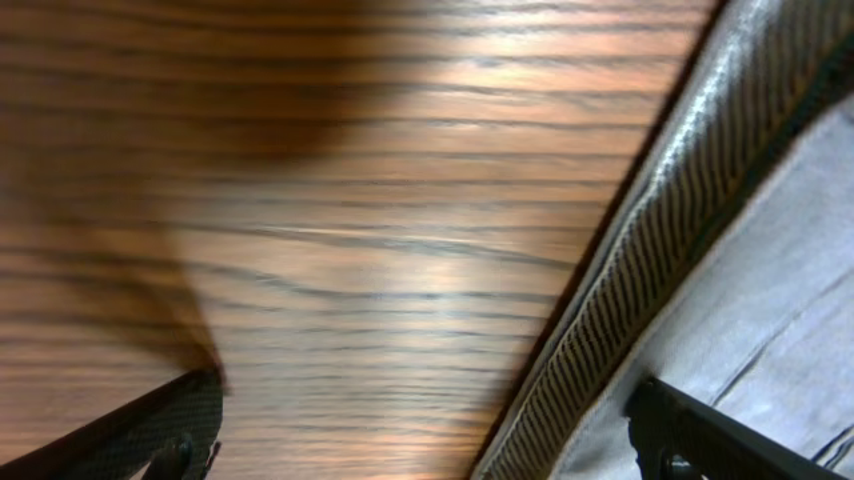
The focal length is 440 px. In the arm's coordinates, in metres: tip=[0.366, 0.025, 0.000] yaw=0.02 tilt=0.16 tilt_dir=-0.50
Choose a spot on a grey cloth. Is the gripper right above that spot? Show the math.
Grey cloth: pixel (745, 342)
Going straight down, the gripper lands at: (419, 364)
Gap right in the image ≈ 0.077 m
Gap up in the image ≈ 0.004 m
Image right, in the arm's axes = (cos(yaw), sin(yaw)) = (cos(0.02), sin(0.02)) = (1.000, 0.020)
Image up, in the arm's axes = (-sin(yaw), cos(yaw)) = (-0.020, 1.000)
Move = gap right · image right + gap up · image up = 0.077 · (1.000, 0.020) + 0.004 · (-0.020, 1.000) = (0.077, 0.006) m
Target = tip + move = (0.366, 0.025) + (0.077, 0.006) = (0.443, 0.031) m
Distance to move = √(0.077² + 0.006²) = 0.077 m
Lined up (within 0.02 m)? 0.077 ≥ 0.02, so no
